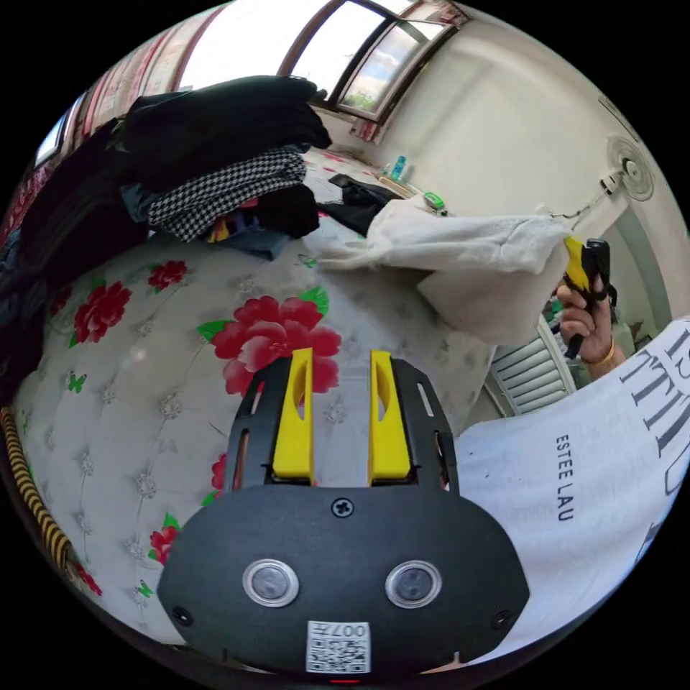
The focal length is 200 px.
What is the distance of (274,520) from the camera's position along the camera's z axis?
0.138ft

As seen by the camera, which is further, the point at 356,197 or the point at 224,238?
the point at 356,197

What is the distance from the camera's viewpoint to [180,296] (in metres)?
0.310

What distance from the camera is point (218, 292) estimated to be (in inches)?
13.66

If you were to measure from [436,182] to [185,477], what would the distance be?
8.093ft

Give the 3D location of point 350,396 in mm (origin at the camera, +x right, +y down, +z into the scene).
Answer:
(6, 81, 352)

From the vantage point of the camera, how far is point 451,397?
1.455ft

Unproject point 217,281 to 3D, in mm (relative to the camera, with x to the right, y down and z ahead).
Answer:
(-270, -144, 357)

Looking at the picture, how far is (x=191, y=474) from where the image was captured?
200mm

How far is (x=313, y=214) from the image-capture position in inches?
17.64

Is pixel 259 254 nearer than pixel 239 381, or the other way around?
pixel 239 381

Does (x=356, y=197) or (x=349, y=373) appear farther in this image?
(x=356, y=197)

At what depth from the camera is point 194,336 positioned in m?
0.292

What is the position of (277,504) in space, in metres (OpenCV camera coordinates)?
(-0.020, 0.044, 0.046)

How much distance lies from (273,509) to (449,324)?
642 mm

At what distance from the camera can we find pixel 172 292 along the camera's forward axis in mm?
306

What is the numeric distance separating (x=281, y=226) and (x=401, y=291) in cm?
37.2

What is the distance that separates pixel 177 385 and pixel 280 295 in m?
0.259

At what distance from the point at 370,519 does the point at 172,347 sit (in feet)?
1.243

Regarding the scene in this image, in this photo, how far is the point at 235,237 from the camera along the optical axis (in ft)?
1.288

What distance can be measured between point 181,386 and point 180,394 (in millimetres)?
14

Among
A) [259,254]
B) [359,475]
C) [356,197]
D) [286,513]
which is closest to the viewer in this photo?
[286,513]

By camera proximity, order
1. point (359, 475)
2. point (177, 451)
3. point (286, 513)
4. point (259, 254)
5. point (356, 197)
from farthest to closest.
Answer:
point (356, 197) > point (259, 254) > point (359, 475) > point (177, 451) > point (286, 513)
